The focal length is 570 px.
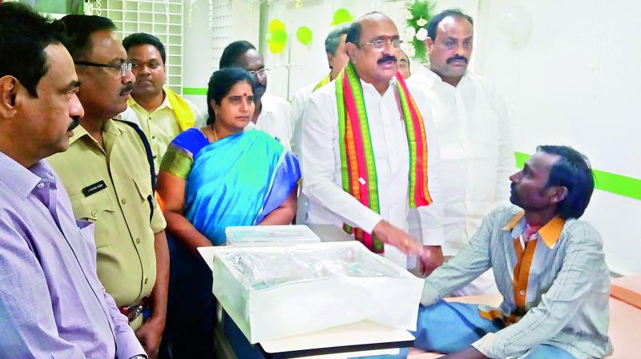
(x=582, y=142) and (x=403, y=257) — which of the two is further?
(x=403, y=257)

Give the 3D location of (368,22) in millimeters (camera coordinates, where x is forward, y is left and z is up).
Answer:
(2133, -179, 589)

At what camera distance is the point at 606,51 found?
5.93 feet

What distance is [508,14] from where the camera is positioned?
7.07 feet

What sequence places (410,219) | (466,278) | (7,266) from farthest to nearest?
(410,219), (466,278), (7,266)

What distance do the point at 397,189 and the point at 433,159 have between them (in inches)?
7.6

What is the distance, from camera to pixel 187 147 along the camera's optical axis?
2.21 metres

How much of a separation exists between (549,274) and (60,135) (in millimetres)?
1326

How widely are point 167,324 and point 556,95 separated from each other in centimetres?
165

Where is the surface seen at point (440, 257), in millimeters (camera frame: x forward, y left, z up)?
(2258, -476, -311)

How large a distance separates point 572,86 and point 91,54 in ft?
4.89

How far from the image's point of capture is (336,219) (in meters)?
2.30

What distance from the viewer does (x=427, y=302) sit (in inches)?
75.9

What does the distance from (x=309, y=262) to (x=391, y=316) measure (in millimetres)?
258

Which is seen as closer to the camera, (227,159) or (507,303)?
(507,303)

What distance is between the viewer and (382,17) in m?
2.13

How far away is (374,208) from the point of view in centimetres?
217

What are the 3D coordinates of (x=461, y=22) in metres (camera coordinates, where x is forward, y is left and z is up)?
(2.11, -0.52, 0.58)

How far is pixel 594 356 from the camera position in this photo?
64.8 inches

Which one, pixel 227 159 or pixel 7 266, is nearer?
pixel 7 266

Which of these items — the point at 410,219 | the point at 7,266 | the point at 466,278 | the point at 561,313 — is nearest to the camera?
the point at 7,266

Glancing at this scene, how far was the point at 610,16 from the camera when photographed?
5.97 ft

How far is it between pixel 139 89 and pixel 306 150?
38.3 inches
